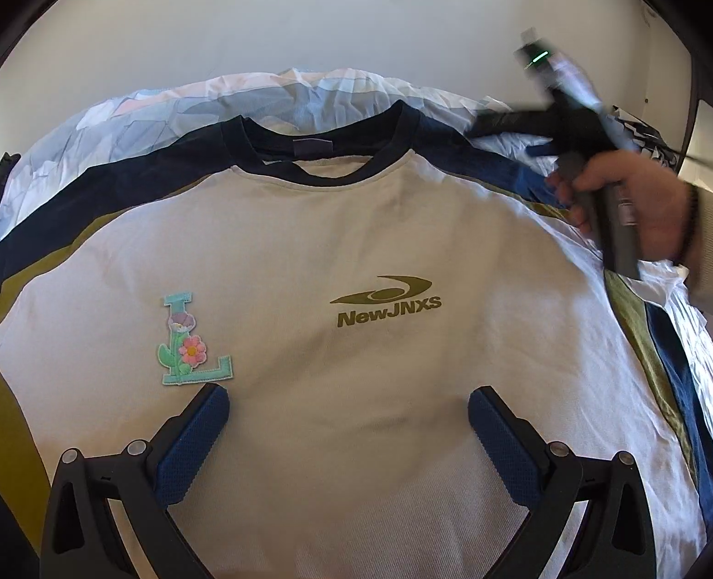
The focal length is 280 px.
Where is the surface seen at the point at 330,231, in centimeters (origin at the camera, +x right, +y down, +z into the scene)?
(-1.5, -3.4, 16.4)

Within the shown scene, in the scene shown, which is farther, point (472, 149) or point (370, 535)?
point (472, 149)

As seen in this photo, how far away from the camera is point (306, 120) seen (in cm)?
25.6

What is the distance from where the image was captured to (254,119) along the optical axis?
240mm

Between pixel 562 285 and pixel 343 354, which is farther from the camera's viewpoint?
pixel 562 285

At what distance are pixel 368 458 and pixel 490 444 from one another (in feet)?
0.15

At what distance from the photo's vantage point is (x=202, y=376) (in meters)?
0.10

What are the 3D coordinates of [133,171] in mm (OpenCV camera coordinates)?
(-179, -99, 160)

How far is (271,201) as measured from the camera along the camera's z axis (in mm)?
179

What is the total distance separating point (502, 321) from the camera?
0.14 m

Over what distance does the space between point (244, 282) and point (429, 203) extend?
13.7cm

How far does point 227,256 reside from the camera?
0.469ft

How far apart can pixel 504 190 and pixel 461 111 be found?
0.15 meters

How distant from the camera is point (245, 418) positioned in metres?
0.09

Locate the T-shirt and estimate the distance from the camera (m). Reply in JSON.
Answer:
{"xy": [353, 248], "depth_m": 0.157}

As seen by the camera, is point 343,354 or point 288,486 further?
point 343,354

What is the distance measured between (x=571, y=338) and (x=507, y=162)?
0.21m

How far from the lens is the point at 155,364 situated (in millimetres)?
97
